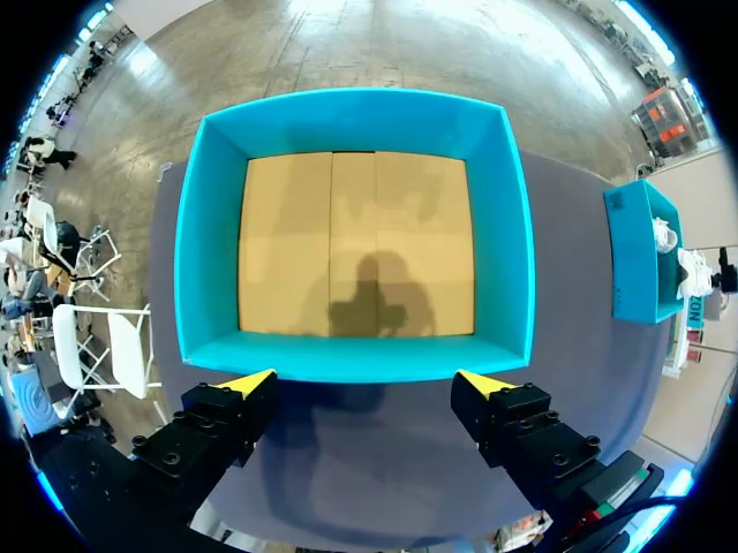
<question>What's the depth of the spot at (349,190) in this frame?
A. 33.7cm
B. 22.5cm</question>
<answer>A</answer>
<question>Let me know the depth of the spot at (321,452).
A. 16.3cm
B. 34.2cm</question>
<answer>B</answer>
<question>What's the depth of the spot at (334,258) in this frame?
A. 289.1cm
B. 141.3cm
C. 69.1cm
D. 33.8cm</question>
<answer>D</answer>
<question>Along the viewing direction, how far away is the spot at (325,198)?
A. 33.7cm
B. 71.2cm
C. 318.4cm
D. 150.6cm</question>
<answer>A</answer>
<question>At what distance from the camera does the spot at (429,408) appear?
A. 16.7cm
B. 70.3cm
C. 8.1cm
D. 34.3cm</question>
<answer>D</answer>
